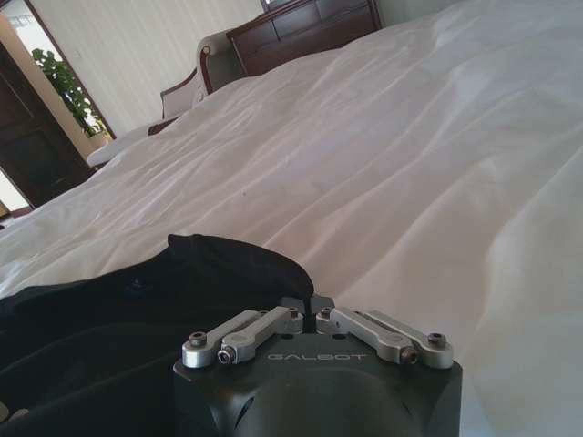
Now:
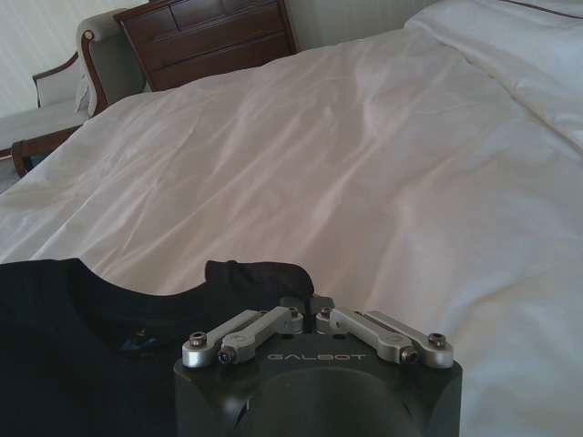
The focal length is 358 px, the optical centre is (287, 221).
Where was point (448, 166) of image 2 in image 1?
[499, 45]
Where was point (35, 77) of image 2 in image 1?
[162, 94]
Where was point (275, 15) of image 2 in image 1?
[367, 18]
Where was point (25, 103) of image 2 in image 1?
[153, 115]
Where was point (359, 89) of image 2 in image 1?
[434, 32]
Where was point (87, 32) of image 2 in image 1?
[205, 47]
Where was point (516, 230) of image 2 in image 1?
[548, 60]
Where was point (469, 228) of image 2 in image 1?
[506, 68]
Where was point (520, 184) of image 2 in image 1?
[563, 39]
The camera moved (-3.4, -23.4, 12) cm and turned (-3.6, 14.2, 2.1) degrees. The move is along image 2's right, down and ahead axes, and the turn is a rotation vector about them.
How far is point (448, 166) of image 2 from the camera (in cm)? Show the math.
Same point in image 1: (499, 45)
Lens distortion: small
With the camera's turn undone = (499, 45) rotated by (3.6, -14.2, -2.1) degrees = (391, 31)
Shift in y = 31 - 166 = -135 px
Pixels from centre = 31 - 221 = -190 px
Depth = (focal length × move down - pixels from centre × move ahead) / shift = (358 × (-23.4) - (-190) × 12) / (-135) = (-8377.2 - (-2280)) / (-135) = -6097.2 / (-135) = 45.2 cm
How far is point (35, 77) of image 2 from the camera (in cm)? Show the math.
Same point in image 1: (162, 94)
Lens distortion: small
With the camera's turn undone = (162, 94) rotated by (3.6, -14.2, -2.1) degrees = (39, 56)
Shift in y = 56 - 77 = -21 px
Pixels from centre = 56 - 221 = -165 px
Depth = (focal length × move down - pixels from centre × move ahead) / shift = (358 × (-23.4) - (-165) × 12) / (-21) = (-8377.2 - (-1980)) / (-21) = -6397.2 / (-21) = 304.6 cm
